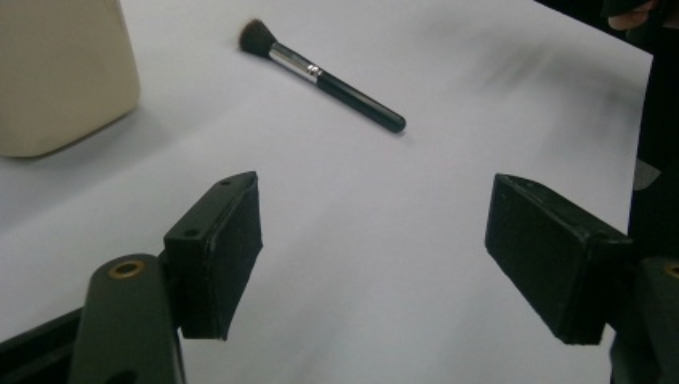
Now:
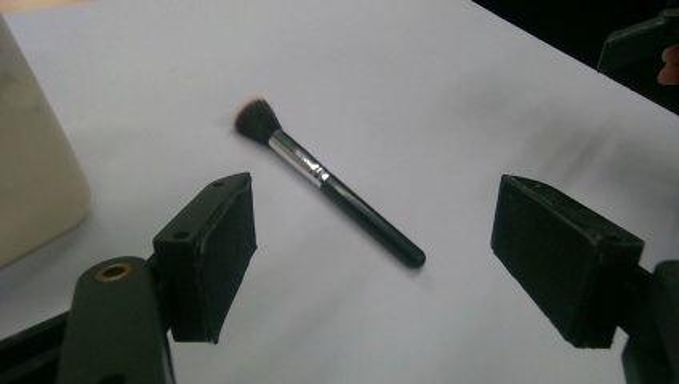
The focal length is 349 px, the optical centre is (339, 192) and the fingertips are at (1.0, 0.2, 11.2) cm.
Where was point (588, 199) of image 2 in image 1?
[530, 104]
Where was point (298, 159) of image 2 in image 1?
[296, 62]
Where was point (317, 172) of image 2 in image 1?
[313, 70]
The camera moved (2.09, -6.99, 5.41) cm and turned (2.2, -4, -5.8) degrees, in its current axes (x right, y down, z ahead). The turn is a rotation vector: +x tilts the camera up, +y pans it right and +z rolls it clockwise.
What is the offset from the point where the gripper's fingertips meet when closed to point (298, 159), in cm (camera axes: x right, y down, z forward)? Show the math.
In image 1: (296, 62)
Lens distortion: small
Corrected for the turn = (296, 62) rotated by (-2.2, 4, 5.8) degrees = (333, 75)
Disparity in y = 75 - 159 = -84 px
Pixels from centre = 75 - 192 = -117 px
Depth = (focal length * move down - pixels from centre * move ahead) / disparity = (349 * (-6.99) - (-117) * 5.41) / (-84) = (-2439.51 - (-632.97)) / (-84) = -1806.54 / (-84) = 21.5 cm
Right of the camera = (x - centre x) * depth / focal length = (298 - 339) * 21.5 / 349 = -2.5 cm
Down from the camera = (y - centre y) * depth / focal length = (159 - 192) * 21.5 / 349 = -2.0 cm
From the fingertips = (right, down, depth) - fingertips = (-2.5, -2.0, 21.5) - (1.0, 0.2, 11.2) = (-3.5, -2.2, 10.3) cm
Between the fingers? no
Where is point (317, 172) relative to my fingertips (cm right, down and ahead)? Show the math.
In image 1: (313, 70)
Lens distortion: small
Corrected for the turn = (313, 70) rotated by (-2.2, 4, 5.8) degrees = (349, 84)
Disparity in y = 84 - 172 = -88 px
Pixels from centre = 84 - 192 = -108 px
Depth = (focal length * move down - pixels from centre * move ahead) / disparity = (349 * (-6.99) - (-108) * 5.41) / (-88) = (-2439.51 - (-584.28)) / (-88) = -1855.23 / (-88) = 21.1 cm
Right of the camera = (x - centre x) * depth / focal length = (317 - 339) * 21.1 / 349 = -1.3 cm
Down from the camera = (y - centre y) * depth / focal length = (172 - 192) * 21.1 / 349 = -1.2 cm
From the fingertips = (right, down, depth) - fingertips = (-1.3, -1.2, 21.1) - (1.0, 0.2, 11.2) = (-2.3, -1.4, 9.9) cm
Between the fingers? no
